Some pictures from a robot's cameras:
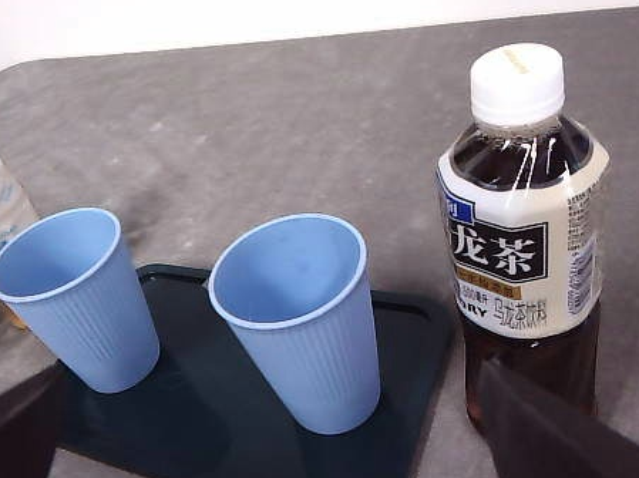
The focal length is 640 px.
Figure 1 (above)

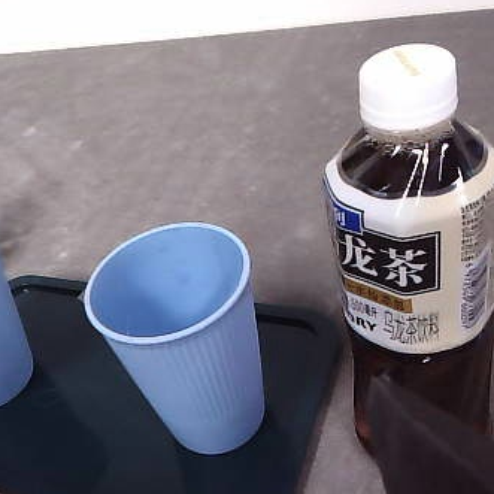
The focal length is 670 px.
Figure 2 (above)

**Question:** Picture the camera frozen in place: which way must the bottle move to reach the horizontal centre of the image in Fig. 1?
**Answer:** Left.

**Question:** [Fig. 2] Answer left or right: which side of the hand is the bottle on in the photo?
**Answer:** Right.

